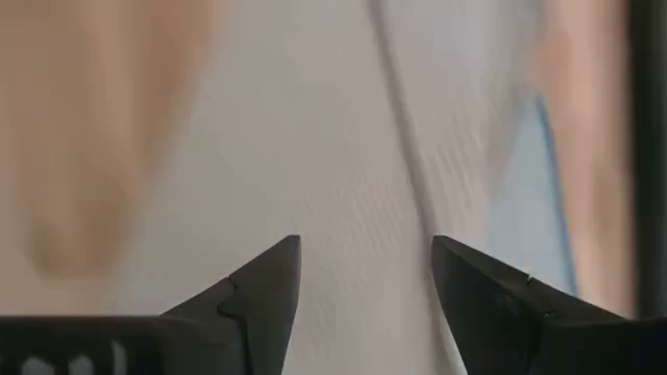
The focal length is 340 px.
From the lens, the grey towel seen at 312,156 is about 17.6 centimeters away.
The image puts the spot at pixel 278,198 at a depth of 17.0 centimeters.
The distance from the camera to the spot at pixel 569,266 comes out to 26.1 centimeters.
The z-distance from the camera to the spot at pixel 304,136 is 17.4 centimeters.
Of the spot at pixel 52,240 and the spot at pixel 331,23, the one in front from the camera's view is the spot at pixel 52,240.
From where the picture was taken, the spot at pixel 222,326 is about 5.2 centimeters away.
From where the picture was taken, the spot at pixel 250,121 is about 16.3 centimeters away.
